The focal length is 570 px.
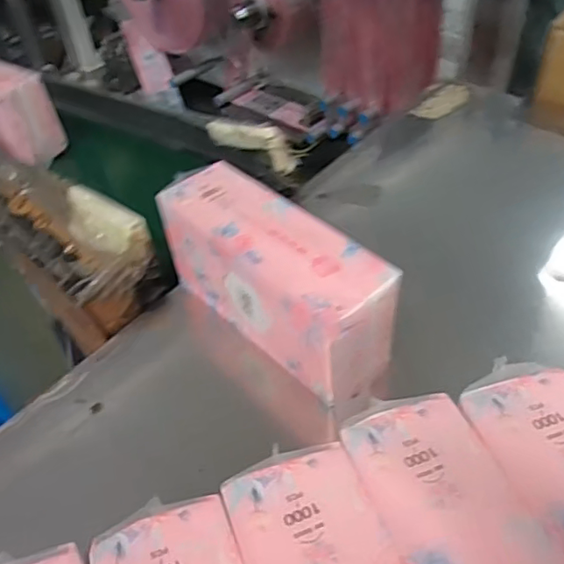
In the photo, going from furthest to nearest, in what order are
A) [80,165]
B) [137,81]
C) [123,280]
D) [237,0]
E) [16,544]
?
1. [137,81]
2. [237,0]
3. [80,165]
4. [123,280]
5. [16,544]

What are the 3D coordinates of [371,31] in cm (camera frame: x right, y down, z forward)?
(25.2, -70.1, 161.1)

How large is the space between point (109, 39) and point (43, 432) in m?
2.42

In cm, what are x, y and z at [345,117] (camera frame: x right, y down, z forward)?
(19.9, -51.5, 180.1)

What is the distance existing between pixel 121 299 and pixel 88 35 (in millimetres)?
2372

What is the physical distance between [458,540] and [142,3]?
231.6 cm

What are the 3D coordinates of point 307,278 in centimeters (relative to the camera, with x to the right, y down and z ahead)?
(2.3, -0.3, 50.4)

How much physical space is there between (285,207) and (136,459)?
30.9 cm

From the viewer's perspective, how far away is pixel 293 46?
75.08 inches

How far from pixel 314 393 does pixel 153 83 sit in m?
2.20

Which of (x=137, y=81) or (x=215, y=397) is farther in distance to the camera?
(x=137, y=81)

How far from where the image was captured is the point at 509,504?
1.146 feet

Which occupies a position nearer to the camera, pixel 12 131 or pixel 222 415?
pixel 222 415

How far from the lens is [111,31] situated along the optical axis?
2.62m

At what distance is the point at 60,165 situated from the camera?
988 mm

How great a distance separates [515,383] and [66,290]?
1.639 feet

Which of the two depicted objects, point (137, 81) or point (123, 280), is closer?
point (123, 280)

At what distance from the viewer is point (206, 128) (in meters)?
0.82

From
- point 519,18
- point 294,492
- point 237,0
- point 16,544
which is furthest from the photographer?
point 237,0

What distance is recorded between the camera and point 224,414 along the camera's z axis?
0.72 m

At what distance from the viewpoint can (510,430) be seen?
381 millimetres

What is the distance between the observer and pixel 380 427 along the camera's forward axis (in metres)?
0.40

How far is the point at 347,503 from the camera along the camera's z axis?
36.0cm
